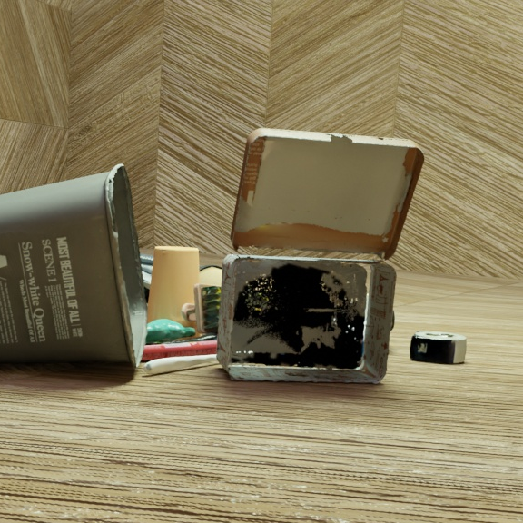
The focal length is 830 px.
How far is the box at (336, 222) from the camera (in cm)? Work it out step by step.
Edges: (337, 134), (293, 381)
True span ≈ 26.2 cm
Span in the image = √((337 - 293)² + (381 - 134)²) = 251 px
Depth = focal length × true span / span in the image = 830 × 26.2 / 251 = 86.6 cm
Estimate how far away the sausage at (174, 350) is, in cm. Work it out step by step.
Edges: (142, 353), (216, 345)
True span ≈ 8.6 cm
Span in the image = √((216 - 142)² + (353 - 345)²) = 74 px
Depth = focal length × true span / span in the image = 830 × 8.6 / 74 = 96.5 cm
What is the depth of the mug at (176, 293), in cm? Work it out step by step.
Edges: (157, 246), (148, 341)
True span ≈ 12.8 cm
Span in the image = √((157 - 148)² + (341 - 246)²) = 95 px
Depth = focal length × true span / span in the image = 830 × 12.8 / 95 = 111.8 cm
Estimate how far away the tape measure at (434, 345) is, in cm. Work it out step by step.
Edges: (410, 345), (466, 350)
True span ≈ 7.1 cm
Span in the image = √((466 - 410)² + (350 - 345)²) = 56 px
Depth = focal length × true span / span in the image = 830 × 7.1 / 56 = 105.2 cm
